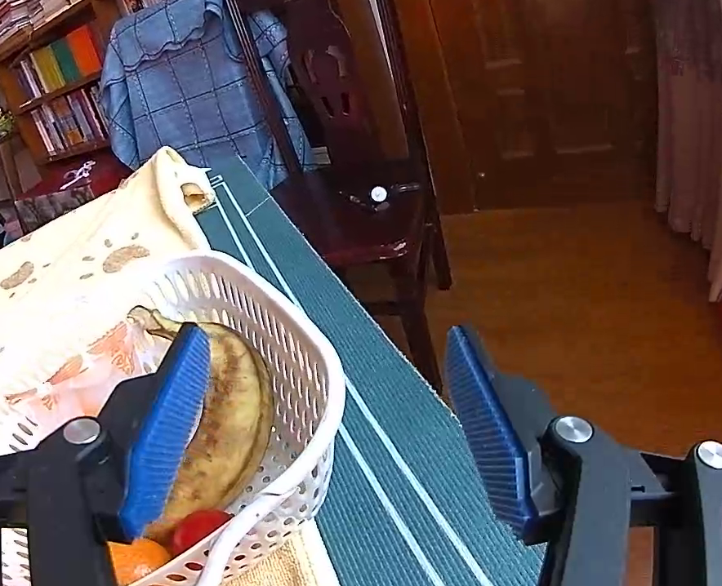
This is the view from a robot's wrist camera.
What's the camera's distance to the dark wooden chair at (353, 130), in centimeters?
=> 120.4
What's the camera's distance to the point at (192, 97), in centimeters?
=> 122.6
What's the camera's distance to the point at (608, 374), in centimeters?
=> 99.6
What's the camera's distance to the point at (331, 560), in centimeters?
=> 18.4
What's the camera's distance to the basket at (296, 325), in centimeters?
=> 18.1
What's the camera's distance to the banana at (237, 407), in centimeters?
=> 20.4
